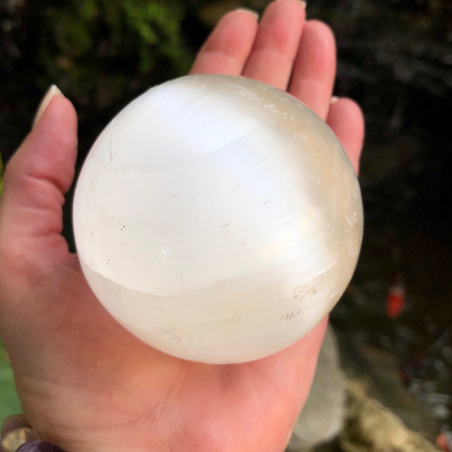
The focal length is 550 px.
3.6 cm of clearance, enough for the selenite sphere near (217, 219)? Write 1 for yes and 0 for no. 0
